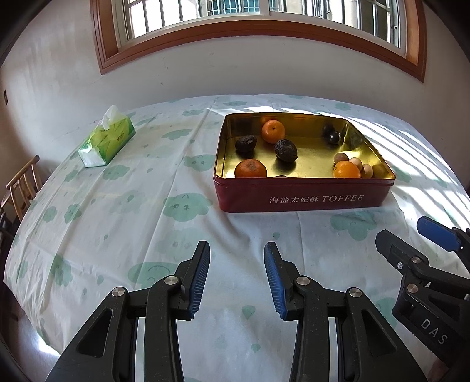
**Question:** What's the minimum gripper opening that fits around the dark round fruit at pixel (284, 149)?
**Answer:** Approximately 3.4 centimetres

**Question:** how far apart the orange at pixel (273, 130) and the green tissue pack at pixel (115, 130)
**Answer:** Approximately 34.7 centimetres

